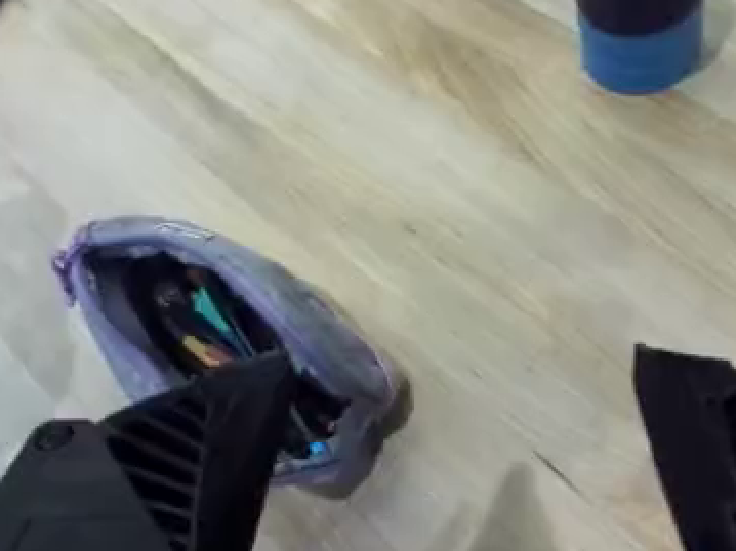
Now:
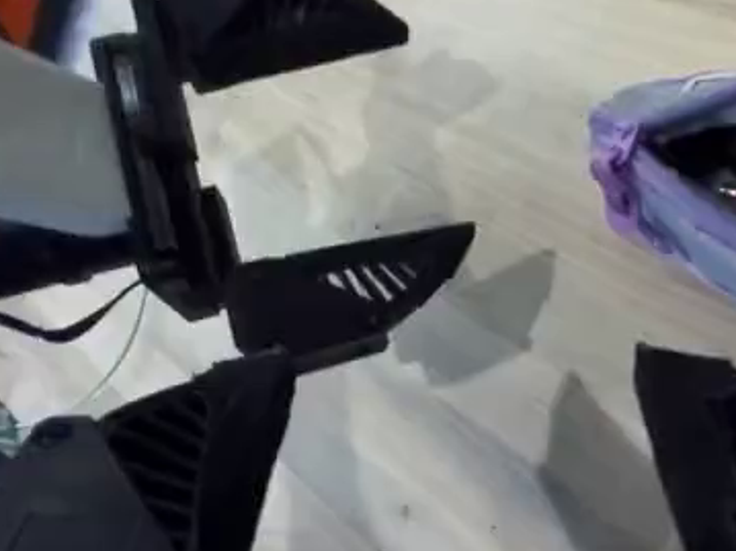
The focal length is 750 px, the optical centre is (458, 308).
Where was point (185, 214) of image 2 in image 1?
out of view
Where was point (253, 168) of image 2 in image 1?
out of view
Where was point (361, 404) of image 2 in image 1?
out of view
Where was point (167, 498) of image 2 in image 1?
on the gripper
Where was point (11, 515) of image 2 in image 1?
on the gripper
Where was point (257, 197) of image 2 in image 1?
out of view
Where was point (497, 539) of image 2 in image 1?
out of view
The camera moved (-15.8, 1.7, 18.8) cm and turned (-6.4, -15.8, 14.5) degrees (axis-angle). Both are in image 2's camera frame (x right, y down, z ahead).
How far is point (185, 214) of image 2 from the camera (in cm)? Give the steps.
Match in image 1: out of view, so can't triangulate
Depth: about 28.5 cm
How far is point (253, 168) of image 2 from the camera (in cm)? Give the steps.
Match in image 1: out of view, so can't triangulate
Depth: about 50.3 cm
